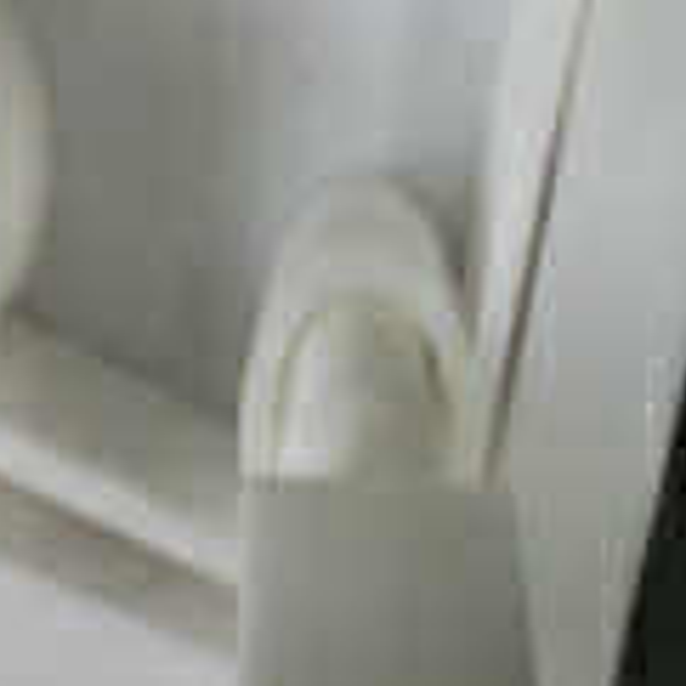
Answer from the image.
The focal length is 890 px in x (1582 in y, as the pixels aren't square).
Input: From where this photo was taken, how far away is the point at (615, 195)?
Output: 4.6 in.
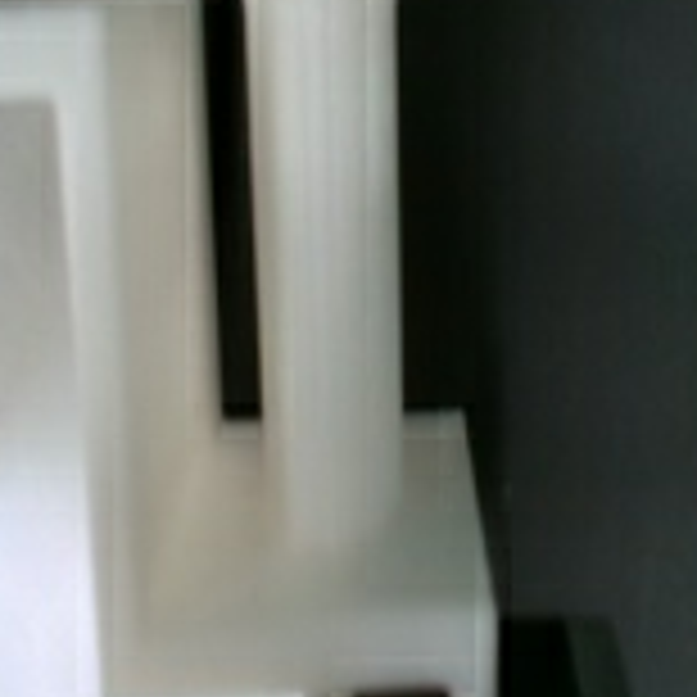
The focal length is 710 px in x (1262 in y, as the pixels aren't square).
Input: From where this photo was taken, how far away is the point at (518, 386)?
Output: 4.3 in.
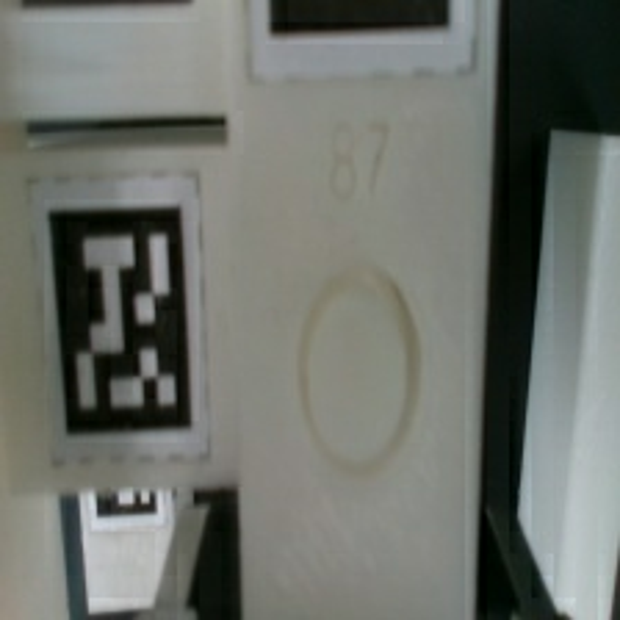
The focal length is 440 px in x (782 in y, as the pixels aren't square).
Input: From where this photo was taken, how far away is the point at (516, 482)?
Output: 7.1 in.
